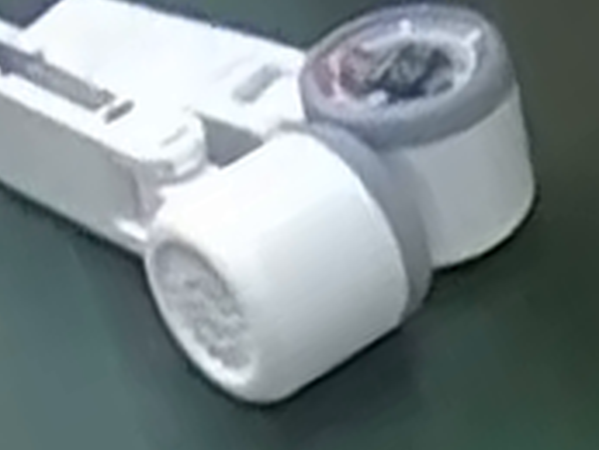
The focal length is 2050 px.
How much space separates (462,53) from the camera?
0.559 m

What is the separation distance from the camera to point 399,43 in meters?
0.569

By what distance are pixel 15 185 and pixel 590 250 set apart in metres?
0.165

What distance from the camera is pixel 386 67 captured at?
1.836 ft

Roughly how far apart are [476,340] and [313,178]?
0.241 ft

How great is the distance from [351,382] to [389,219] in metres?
0.045

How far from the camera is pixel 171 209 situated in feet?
1.702

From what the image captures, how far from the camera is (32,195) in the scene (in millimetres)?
588

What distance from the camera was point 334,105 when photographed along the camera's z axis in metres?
0.548

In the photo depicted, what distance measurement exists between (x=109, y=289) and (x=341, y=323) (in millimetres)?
82

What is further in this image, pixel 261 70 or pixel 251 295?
pixel 261 70

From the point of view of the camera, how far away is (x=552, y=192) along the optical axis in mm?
589

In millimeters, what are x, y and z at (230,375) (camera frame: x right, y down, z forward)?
(-18, 39, 527)

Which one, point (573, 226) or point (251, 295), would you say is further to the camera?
point (573, 226)

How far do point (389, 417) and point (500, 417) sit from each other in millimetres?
29

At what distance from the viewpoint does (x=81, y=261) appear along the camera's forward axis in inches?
22.99

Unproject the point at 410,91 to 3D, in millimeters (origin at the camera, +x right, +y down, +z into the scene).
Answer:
(30, -36, 548)

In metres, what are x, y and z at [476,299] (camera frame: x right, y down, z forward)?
(0.048, 0.020, 0.552)

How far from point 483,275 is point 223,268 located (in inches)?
3.39

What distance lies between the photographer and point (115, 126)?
22.23 inches
